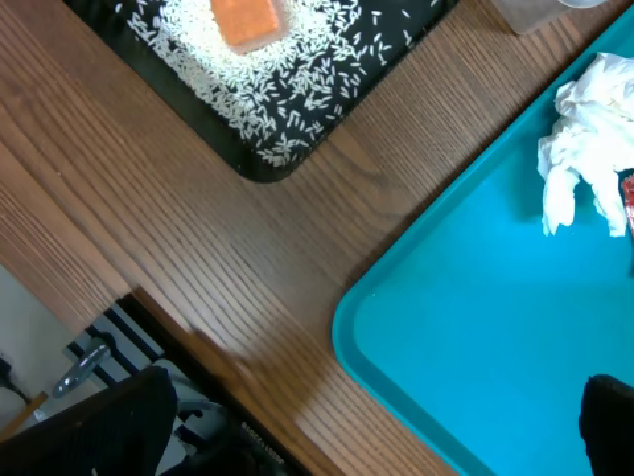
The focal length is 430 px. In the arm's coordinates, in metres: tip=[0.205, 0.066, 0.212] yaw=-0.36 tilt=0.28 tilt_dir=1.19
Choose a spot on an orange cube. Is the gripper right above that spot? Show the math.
Orange cube: at (250, 21)
Where the gripper would land: (375, 233)
Error right in the image ≈ -0.079 m
Error up in the image ≈ 0.135 m
Image right, in the arm's axes = (cos(yaw), sin(yaw)) = (cos(-0.36), sin(-0.36)) = (0.936, -0.352)
Image up, in the arm's axes = (-sin(yaw), cos(yaw)) = (0.352, 0.936)
Move = error right × image right + error up × image up = -0.079 × (0.936, -0.352) + 0.135 × (0.352, 0.936) = (-0.026, 0.154) m
New position = tip + move = (0.205, 0.066) + (-0.026, 0.154) = (0.179, 0.220) m
Distance to move = √((-0.026)² + 0.154²) = 0.156 m
Lined up (within 0.02 m)? 0.156 ≥ 0.02, so no
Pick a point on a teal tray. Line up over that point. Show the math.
Teal tray: at (497, 311)
Where the gripper would land: (375, 233)
Error right in the image ≈ 0.091 m
Error up in the image ≈ -0.057 m
Image right, in the arm's axes = (cos(yaw), sin(yaw)) = (cos(-0.36), sin(-0.36)) = (0.936, -0.352)
Image up, in the arm's axes = (-sin(yaw), cos(yaw)) = (0.352, 0.936)
Move = error right × image right + error up × image up = 0.091 × (0.936, -0.352) + (-0.057) × (0.352, 0.936) = (0.065, -0.085) m
New position = tip + move = (0.205, 0.066) + (0.065, -0.085) = (0.270, -0.019) m
Distance to move = √(0.065² + (-0.085)²) = 0.107 m
Lined up before the move (within 0.02 m)? 0.107 ≥ 0.02, so no
